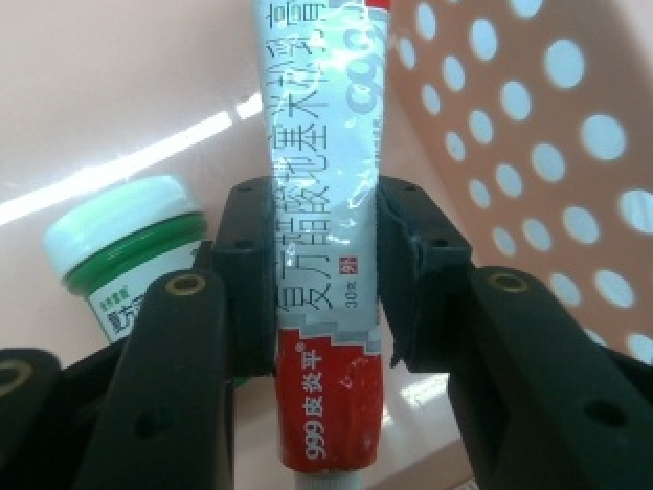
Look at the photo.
Find the distance between the white cap located at [122, 214] and the camera. Reply in plain English. Somewhere near 10.1 cm.
camera to pixel [285, 195] distance pls
Reply in plain English. Estimated at 9.6 cm.
Quick one: depth of pixel [268, 470]? Reply in plain English. Looks like 13.8 cm.
In this photo, does pixel [396, 241] lie less than 17 cm from the point the shot was taken from? Reply YES or NO. YES
What depth does the camera see pixel [509, 227] at? Reply in plain English. 12.4 cm.
Estimate the distance between the camera and pixel [266, 365]. Reply in plain English. 8.6 cm from the camera.
